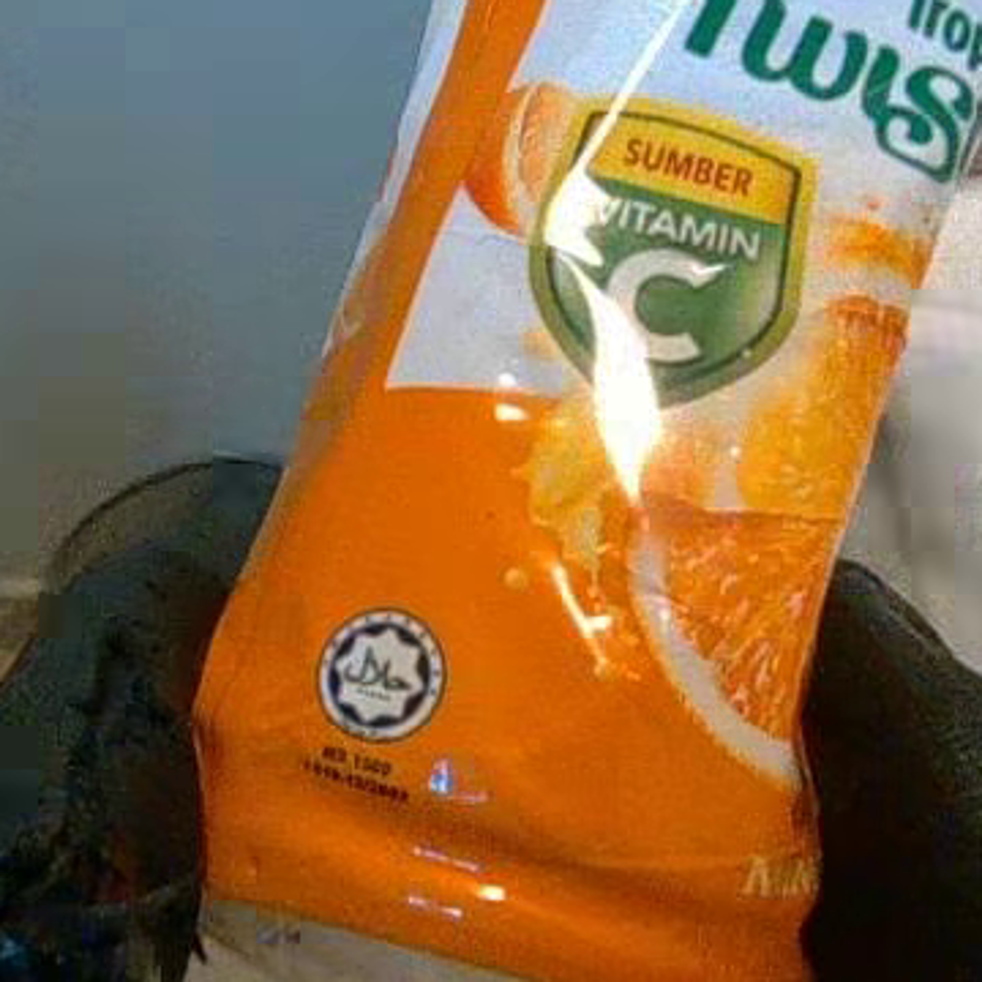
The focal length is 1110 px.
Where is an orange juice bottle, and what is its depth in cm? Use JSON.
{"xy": [500, 713], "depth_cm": 6.9}
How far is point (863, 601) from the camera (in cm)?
8.1
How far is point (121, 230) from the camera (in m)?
0.816
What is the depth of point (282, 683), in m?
0.073
